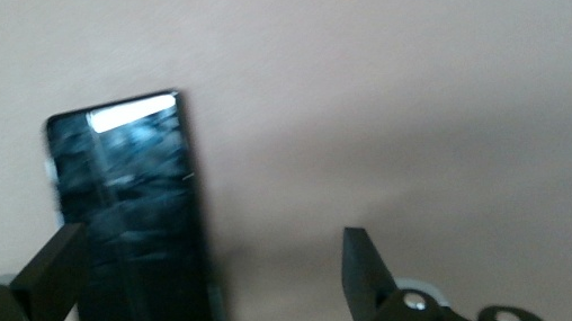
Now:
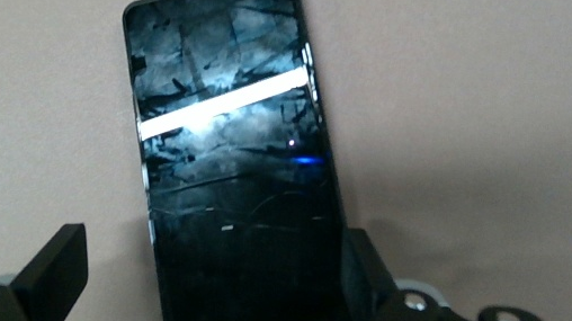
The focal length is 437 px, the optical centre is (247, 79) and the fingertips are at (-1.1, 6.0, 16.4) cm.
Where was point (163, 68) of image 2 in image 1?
[78, 171]
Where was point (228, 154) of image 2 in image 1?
[127, 240]
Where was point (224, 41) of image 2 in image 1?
[123, 150]
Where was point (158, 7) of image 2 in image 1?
[72, 120]
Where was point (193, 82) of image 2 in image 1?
[100, 183]
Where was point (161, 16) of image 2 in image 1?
[75, 128]
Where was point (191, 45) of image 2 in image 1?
[99, 153]
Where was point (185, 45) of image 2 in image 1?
[93, 153]
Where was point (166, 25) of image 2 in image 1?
[79, 136]
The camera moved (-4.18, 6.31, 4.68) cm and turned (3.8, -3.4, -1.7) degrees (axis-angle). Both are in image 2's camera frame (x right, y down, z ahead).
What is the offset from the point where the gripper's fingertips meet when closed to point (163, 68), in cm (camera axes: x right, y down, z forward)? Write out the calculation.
Match in image 1: (78, 171)
Lens distortion: small
With the camera's turn undone = (78, 171) rotated by (-3.8, 3.4, 1.7) degrees = (102, 195)
Disparity in y = 195 - 68 = 127 px
Pixels from centre = 195 - 79 = 116 px
Depth = (focal length × move down - pixels from centre × move ahead) / disparity = (437 × 6.31 - 116 × 4.68) / 127 = (2757.47 - 542.88) / 127 = 2214.59 / 127 = 17.4 cm
Right of the camera = (x - centre x) × depth / focal length = (163 - 247) × 17.4 / 437 = -3.3 cm
Down from the camera = (y - centre y) × depth / focal length = (68 - 79) × 17.4 / 437 = -0.4 cm
From the fingertips = (right, down, depth) - fingertips = (-3.3, -0.4, 17.4) - (-1.1, 6.0, 16.4) = (-2.2, -6.4, 1.0) cm
Would the fingertips close on that exact spot? no
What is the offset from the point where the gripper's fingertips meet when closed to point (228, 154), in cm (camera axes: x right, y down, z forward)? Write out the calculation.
Match in image 1: (127, 240)
Lens distortion: small
With the camera's turn undone = (127, 240) rotated by (-3.8, 3.4, 1.7) degrees = (146, 268)
Disparity in y = 268 - 154 = 114 px
Pixels from centre = 268 - 79 = 189 px
Depth = (focal length × move down - pixels from centre × move ahead) / disparity = (437 × 6.31 - 189 × 4.68) / 114 = (2757.47 - 884.52) / 114 = 1872.95 / 114 = 16.4 cm
Right of the camera = (x - centre x) × depth / focal length = (228 - 247) × 16.4 / 437 = -0.7 cm
Down from the camera = (y - centre y) × depth / focal length = (154 - 79) × 16.4 / 437 = 2.8 cm
From the fingertips = (right, down, depth) - fingertips = (-0.7, 2.8, 16.4) - (-1.1, 6.0, 16.4) = (0.4, -3.2, 0.0) cm
Would the fingertips close on that exact spot? no
